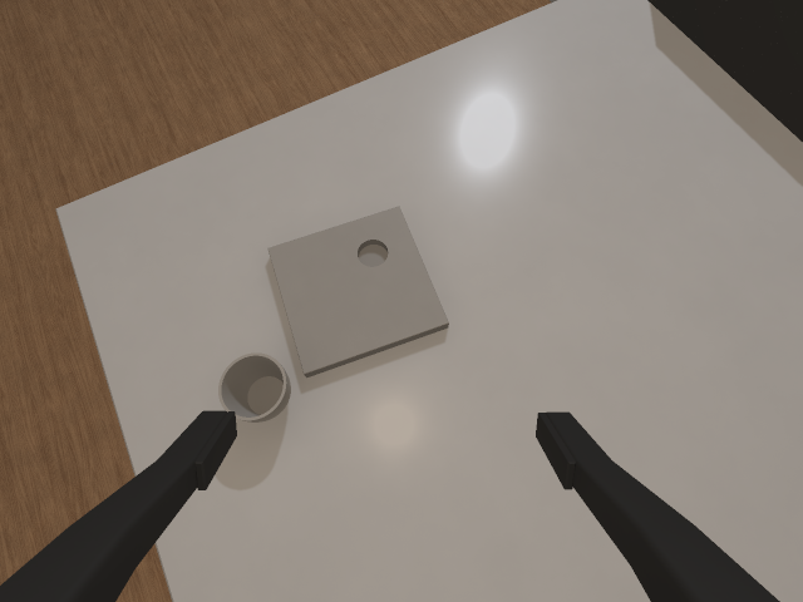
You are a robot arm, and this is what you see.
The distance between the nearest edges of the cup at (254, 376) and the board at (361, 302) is 1.2 centimetres.
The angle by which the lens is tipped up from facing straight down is 22°.
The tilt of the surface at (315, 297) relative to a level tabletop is 0°.
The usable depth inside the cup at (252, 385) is 3.8 centimetres.
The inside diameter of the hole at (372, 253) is 2.8 centimetres.
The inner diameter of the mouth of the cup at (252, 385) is 4.6 centimetres.
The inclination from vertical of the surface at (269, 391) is 90°.
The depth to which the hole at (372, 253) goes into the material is 0.9 centimetres.
